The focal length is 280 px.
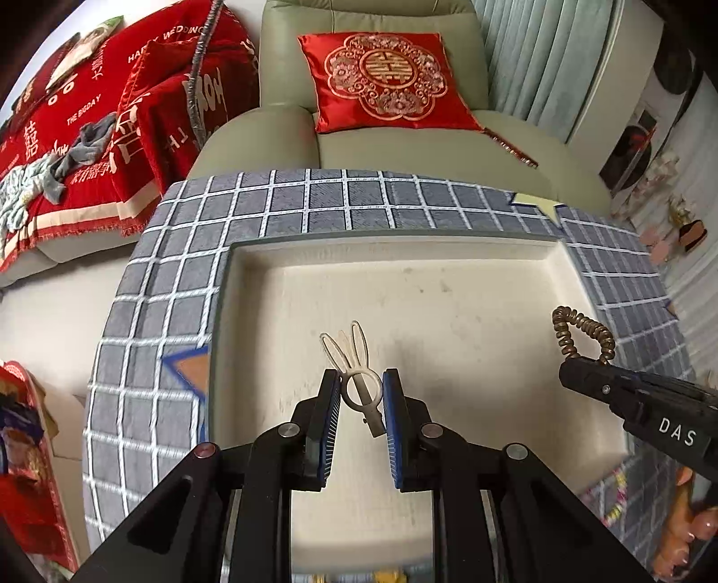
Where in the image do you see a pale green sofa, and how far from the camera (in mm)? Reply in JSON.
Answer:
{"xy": [404, 149], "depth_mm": 491}

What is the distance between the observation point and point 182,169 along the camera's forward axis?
514 mm

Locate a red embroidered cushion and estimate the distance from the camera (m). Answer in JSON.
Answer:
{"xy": [387, 81], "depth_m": 0.497}

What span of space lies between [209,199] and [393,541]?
0.348 metres

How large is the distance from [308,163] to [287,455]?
0.485 m

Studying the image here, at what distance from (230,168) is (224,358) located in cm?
34.6

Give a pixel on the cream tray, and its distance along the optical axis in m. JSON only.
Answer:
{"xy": [449, 255], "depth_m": 0.221}

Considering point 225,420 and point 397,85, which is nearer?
point 225,420

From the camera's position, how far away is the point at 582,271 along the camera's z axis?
0.241 m

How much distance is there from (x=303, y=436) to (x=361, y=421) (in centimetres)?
9.2

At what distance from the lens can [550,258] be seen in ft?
0.751

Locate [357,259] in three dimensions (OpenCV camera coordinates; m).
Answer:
(-0.004, -0.037, 0.214)

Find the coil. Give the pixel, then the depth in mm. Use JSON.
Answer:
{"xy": [585, 326], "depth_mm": 140}

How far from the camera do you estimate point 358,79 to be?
19.30 inches

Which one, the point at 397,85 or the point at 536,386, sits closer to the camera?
the point at 536,386

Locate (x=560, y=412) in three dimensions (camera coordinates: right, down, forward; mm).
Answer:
(156, 83, 165)

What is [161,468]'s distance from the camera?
0.434 ft

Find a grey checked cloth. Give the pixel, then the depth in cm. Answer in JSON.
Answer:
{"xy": [180, 252], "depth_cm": 22.2}

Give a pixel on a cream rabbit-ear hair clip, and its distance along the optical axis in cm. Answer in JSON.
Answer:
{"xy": [354, 363], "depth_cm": 14.1}

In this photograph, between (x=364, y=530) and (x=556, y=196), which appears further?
(x=556, y=196)

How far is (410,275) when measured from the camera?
215 mm

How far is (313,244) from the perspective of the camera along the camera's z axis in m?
0.195

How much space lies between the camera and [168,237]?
0.749 feet
